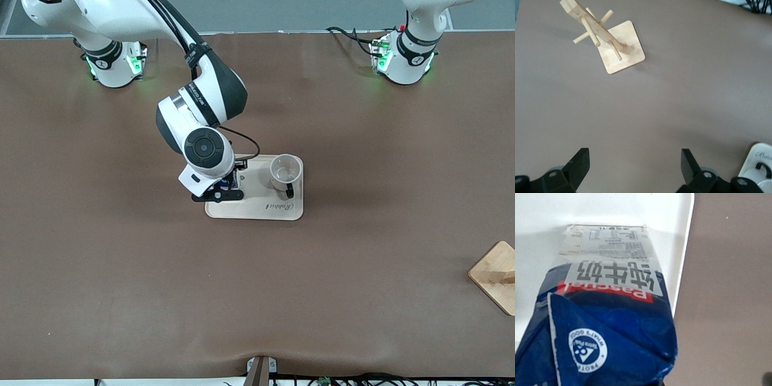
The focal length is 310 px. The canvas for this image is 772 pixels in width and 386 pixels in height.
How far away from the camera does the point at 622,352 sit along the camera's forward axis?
11.8cm

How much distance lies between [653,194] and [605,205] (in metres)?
0.044

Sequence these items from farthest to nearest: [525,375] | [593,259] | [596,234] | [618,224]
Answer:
[618,224]
[596,234]
[593,259]
[525,375]

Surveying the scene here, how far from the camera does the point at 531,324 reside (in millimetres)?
122

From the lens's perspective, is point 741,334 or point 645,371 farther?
point 741,334

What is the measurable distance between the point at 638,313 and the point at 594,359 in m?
0.026

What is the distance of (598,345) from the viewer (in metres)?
0.117

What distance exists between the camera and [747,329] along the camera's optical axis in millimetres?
356

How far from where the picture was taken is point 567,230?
0.274 m

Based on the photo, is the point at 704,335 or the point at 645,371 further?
the point at 704,335

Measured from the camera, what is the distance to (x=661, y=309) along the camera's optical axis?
0.134 meters

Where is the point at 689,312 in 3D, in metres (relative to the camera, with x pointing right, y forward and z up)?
(0.049, 0.339, -0.024)

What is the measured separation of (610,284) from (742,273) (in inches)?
8.41

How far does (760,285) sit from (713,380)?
0.442 feet

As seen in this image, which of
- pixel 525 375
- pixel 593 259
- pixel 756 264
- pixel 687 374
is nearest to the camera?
pixel 525 375

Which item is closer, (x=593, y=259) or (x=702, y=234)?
(x=593, y=259)

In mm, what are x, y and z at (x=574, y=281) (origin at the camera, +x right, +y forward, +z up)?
(-33, 144, 4)

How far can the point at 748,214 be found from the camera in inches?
11.53

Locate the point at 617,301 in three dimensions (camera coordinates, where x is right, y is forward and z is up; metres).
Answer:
(-0.011, 0.130, -0.005)

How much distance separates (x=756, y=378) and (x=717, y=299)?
0.425 feet

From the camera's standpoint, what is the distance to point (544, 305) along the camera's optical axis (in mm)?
128

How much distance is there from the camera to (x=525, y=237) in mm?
279

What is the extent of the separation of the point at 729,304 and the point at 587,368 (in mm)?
252
